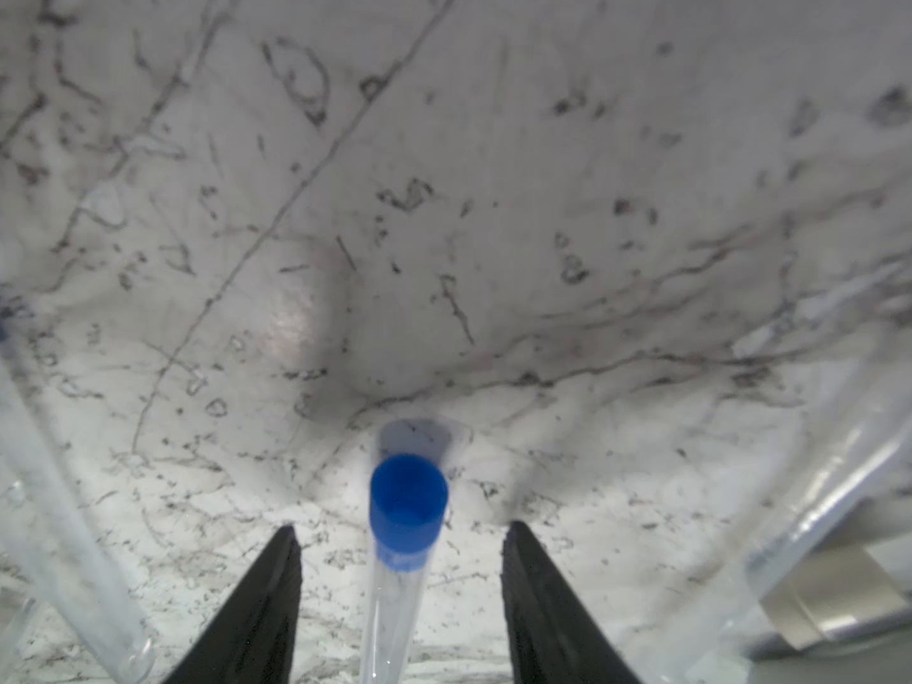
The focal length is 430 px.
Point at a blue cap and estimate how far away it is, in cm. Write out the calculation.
Position in the image: (406, 484)
Endpoints: (369, 511), (444, 514)
Apparent size = sqrt((444 - 369)^2 + (514 - 511)^2) = 75 px
Physical size ≈ 1.4 cm
Depth = focal length * physical size / apparent size = 430 * 1.4 / 75 = 8.0 cm
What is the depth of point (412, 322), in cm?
7.1
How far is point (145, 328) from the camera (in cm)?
7.7
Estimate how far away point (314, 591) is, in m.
0.127
